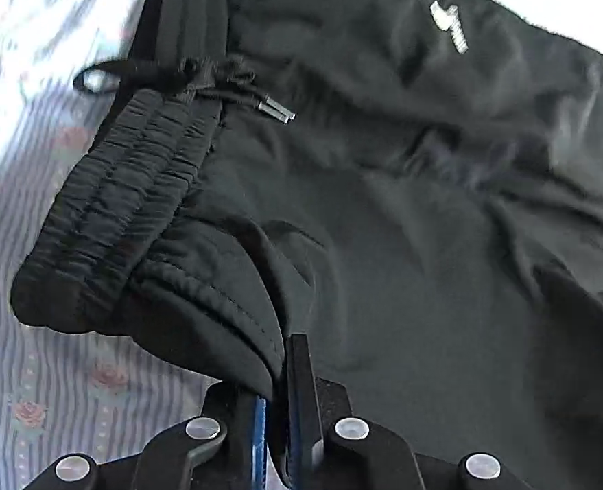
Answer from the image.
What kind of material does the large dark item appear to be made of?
Smooth woven fabric

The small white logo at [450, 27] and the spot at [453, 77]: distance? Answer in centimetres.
6.1 centimeters.

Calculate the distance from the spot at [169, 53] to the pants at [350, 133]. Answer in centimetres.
11.5 centimeters.

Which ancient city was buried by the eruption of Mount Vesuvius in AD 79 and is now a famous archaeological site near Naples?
The city was Pompeii.

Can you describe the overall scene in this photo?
A black garment with a gathered elastic waistband and a drawstring is spread out on a striped, floral cloth. At the bottom of the view, the dark jaws of a gripper are pinching a fold of the garment.

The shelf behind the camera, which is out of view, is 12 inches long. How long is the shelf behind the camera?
The shelf behind the camera is 12 inches long.

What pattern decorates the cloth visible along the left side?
Stripes and pink roses

